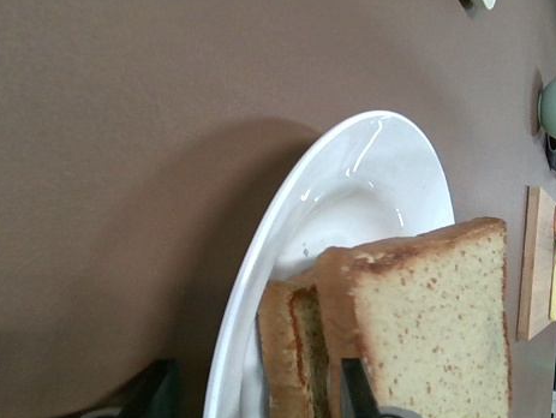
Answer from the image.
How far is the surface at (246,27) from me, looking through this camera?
17.5 cm.

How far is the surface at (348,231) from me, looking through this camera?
23.1 cm.

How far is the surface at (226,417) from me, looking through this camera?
13.0 cm.

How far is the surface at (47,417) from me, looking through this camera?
12.2 cm.

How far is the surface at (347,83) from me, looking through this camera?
23.8 cm.

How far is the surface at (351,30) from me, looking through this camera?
23.9 cm.

